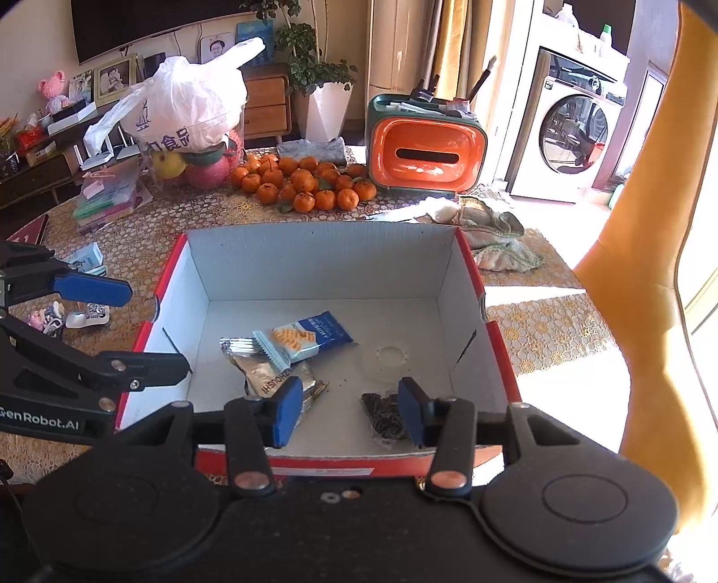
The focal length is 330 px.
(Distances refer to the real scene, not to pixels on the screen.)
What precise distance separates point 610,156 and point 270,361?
2216 millimetres

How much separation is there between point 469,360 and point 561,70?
1.577 metres

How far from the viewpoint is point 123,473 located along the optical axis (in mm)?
47

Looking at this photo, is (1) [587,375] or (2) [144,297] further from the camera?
(2) [144,297]

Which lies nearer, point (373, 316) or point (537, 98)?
point (373, 316)

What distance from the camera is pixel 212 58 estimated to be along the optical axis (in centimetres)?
134.8

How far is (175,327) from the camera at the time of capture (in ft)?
0.918

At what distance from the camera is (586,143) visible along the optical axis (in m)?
1.390

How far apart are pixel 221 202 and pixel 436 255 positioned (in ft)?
1.252

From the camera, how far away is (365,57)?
1368 mm

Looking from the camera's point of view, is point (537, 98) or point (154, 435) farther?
point (537, 98)

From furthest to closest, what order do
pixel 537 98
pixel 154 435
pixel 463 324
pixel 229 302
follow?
pixel 537 98, pixel 229 302, pixel 463 324, pixel 154 435

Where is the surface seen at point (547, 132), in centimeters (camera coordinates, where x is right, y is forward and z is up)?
(97.2, 129.3, 86.8)

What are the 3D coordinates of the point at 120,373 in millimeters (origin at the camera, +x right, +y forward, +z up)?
(-96, 113, -28)

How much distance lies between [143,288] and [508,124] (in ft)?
5.108

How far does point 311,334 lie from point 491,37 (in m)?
1.412

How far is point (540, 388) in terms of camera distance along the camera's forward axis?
0.318m

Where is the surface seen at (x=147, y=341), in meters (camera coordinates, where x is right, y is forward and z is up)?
(-0.160, 0.226, -0.028)

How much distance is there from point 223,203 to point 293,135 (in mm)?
1311

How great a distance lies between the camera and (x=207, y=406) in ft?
0.960

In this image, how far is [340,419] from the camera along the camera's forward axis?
0.294 metres

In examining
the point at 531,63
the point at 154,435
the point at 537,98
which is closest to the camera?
the point at 154,435

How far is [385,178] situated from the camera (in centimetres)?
50.5
